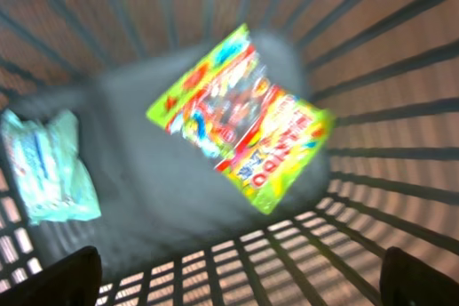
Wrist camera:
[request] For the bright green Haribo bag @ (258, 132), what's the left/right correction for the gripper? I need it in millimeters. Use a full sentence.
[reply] Lining my fingers up with the bright green Haribo bag @ (258, 132) takes a sideways move of 26 mm to the right.
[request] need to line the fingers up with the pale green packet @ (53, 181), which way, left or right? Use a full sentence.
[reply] With respect to the fingers, the pale green packet @ (53, 181) is located on the left.
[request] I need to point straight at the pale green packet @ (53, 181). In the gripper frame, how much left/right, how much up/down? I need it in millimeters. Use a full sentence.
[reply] Aligning the claw with the pale green packet @ (53, 181) in the end effector's frame takes 187 mm to the left and 75 mm down.
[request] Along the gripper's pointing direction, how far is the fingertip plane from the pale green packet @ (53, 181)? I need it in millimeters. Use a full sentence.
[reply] The remaining forward travel before the fingers are even with the pale green packet @ (53, 181) is 181 mm.
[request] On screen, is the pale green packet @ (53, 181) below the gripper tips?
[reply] No.
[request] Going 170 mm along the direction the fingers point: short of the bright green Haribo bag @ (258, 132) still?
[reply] Yes.
